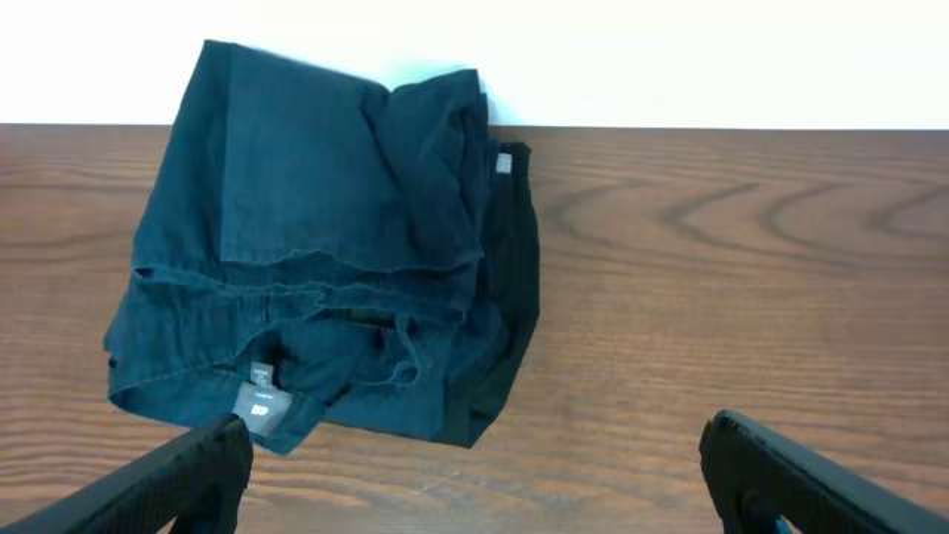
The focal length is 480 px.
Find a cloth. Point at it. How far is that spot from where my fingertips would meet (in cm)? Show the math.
Where the fingertips would meet: pixel (473, 438), depth ≈ 9.5 cm
Cloth: pixel (337, 251), depth ≈ 31.8 cm
Forward = object depth - fingertip depth = 31.8 - 9.5 = 22.3 cm
Right of the fingertips ≈ -9.2 cm
Down from the fingertips ≈ -4.4 cm
Total distance = √(forward² + right² + down²) = √(22.3² + (-9.2)² + (-4.4)²) = 24.5 cm
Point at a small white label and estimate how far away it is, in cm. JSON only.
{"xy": [506, 160], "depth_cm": 41.5}
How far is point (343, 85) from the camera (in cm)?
37.1
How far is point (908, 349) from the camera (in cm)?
41.2
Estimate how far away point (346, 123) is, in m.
0.35
